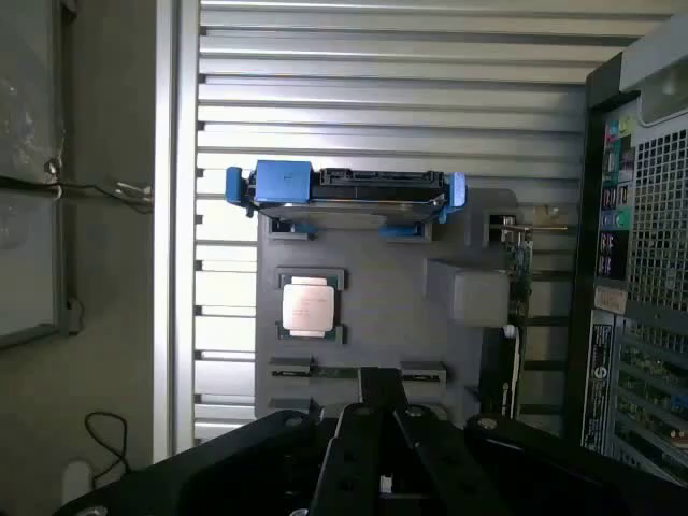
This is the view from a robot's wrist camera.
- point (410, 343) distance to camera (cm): 35.8
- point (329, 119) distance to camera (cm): 36.2
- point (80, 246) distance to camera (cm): 122.5
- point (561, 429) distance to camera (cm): 36.0
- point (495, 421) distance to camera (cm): 10.5
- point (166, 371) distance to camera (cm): 37.3
